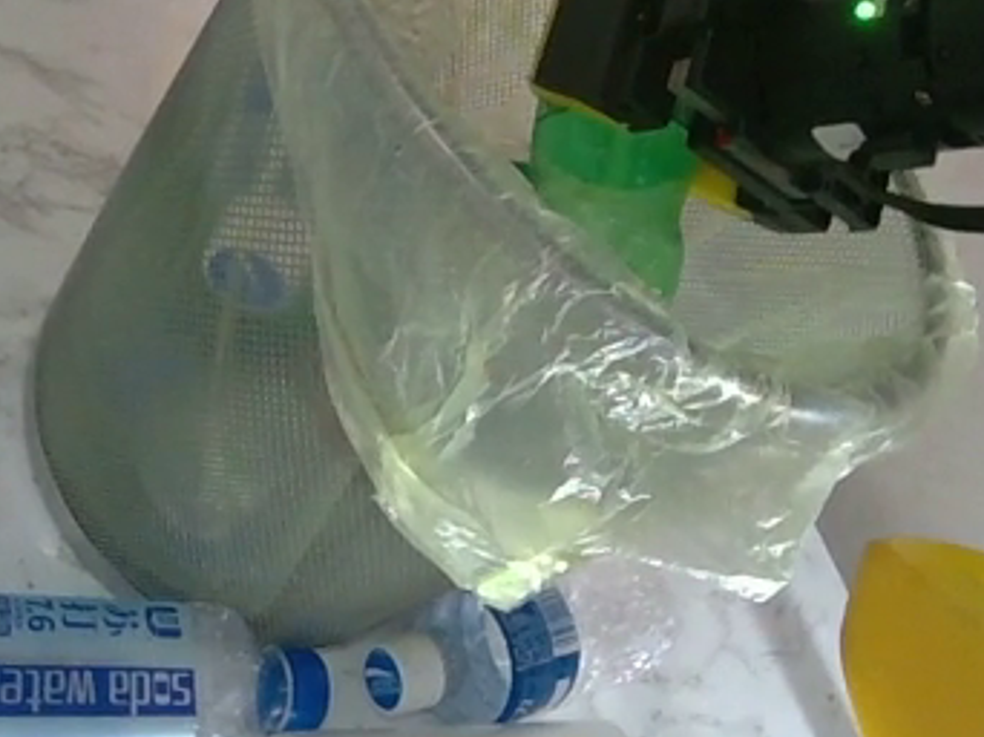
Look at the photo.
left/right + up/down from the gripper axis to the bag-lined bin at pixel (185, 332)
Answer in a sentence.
It's 68 mm left and 131 mm down in the gripper's frame.
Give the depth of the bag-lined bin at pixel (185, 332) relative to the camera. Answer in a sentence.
It's 360 mm away.
